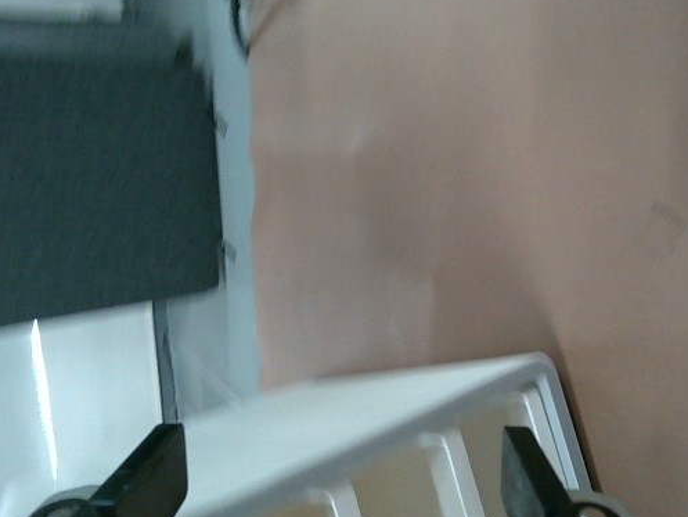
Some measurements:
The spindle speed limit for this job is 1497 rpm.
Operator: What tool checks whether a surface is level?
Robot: A spirit level
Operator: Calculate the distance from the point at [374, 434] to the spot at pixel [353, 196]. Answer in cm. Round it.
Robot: That's roughly 28 centimeters.
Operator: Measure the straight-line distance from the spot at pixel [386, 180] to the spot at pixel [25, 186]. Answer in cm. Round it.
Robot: Around 247 centimeters.
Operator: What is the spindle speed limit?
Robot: The spindle speed limit is 1497 rpm.
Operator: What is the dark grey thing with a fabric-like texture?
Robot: It looks like a flat, dark grey panel or pad with a rounded corner, though its exact purpose isn't clear.
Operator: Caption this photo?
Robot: Two black gripper fingers reach toward a white compartmented object beside a brownish-pink surface.
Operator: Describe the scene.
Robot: A white object with open compartments sits at the bottom, between two black gripper fingers. A plain brownish-pink surface fills much of the right side, while a dark grey panel and a shiny white surface are on the left. The picture is slightly blurry.
